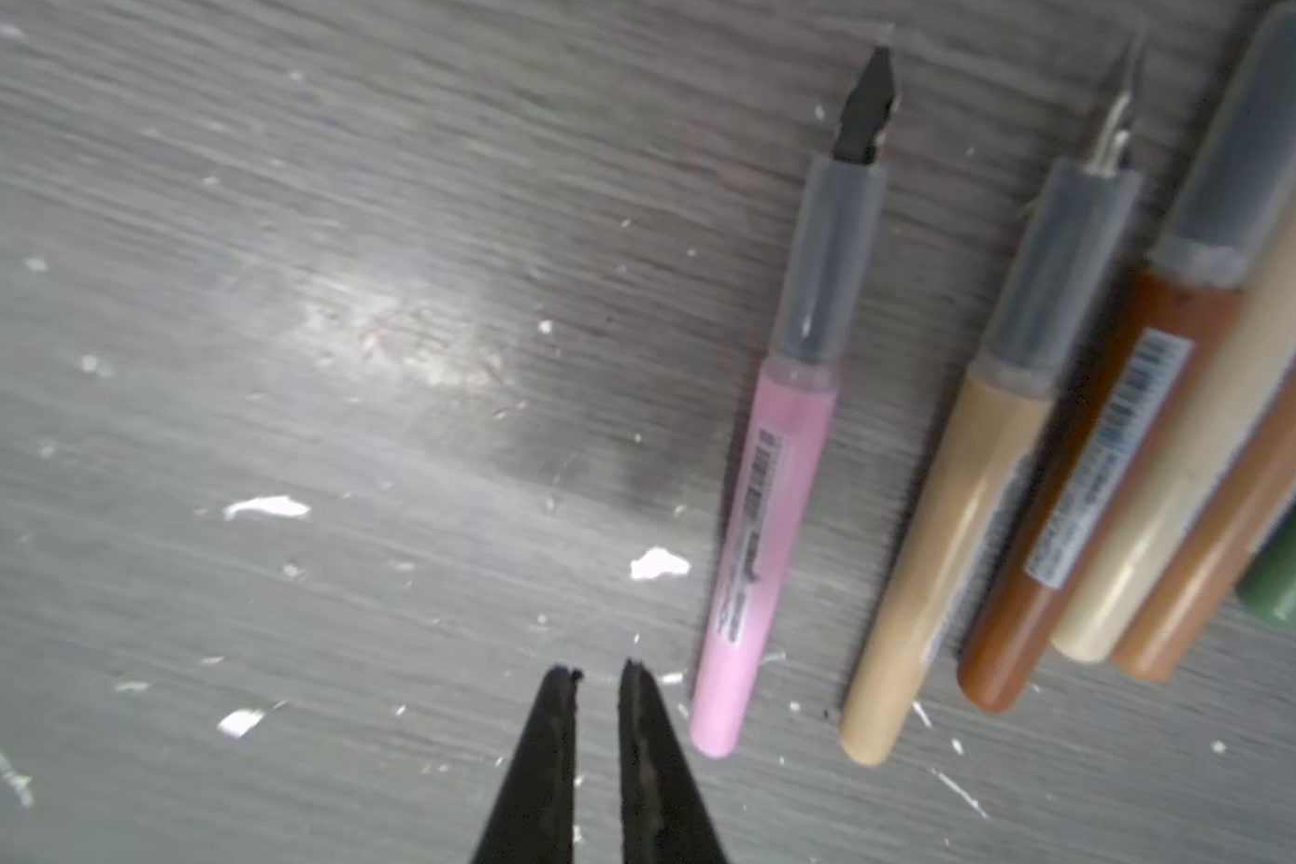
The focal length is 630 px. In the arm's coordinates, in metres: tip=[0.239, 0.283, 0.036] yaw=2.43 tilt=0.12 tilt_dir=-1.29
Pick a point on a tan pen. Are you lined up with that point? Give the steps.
Tan pen: at (975, 484)
Going straight down, the gripper lands at: (612, 561)
Error right in the image ≈ 0.057 m
Error up in the image ≈ 0.026 m
Image right, in the arm's axes = (cos(yaw), sin(yaw)) = (cos(2.43), sin(2.43)) = (-0.757, 0.653)
Image up, in the arm's axes = (-sin(yaw), cos(yaw)) = (-0.653, -0.757)
Move = error right · image right + error up · image up = 0.057 · (-0.757, 0.653) + 0.026 · (-0.653, -0.757) = (-0.060, 0.018) m
Target = tip + move = (0.239, 0.283) + (-0.060, 0.018) = (0.179, 0.301) m
Distance to move = √((-0.060)² + 0.018²) = 0.063 m
Lined up (within 0.02 m)? 0.063 ≥ 0.02, so no
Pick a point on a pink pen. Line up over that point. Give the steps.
Pink pen: at (844, 191)
Going straight down, the gripper lands at: (612, 561)
Error right in the image ≈ 0.033 m
Error up in the image ≈ 0.066 m
Image right, in the arm's axes = (cos(yaw), sin(yaw)) = (cos(2.43), sin(2.43)) = (-0.757, 0.653)
Image up, in the arm's axes = (-sin(yaw), cos(yaw)) = (-0.653, -0.757)
Move = error right · image right + error up · image up = 0.033 · (-0.757, 0.653) + 0.066 · (-0.653, -0.757) = (-0.068, -0.028) m
Target = tip + move = (0.239, 0.283) + (-0.068, -0.028) = (0.171, 0.255) m
Distance to move = √((-0.068)² + (-0.028)²) = 0.074 m
Lined up before moving (within 0.02 m)? 0.074 ≥ 0.02, so no
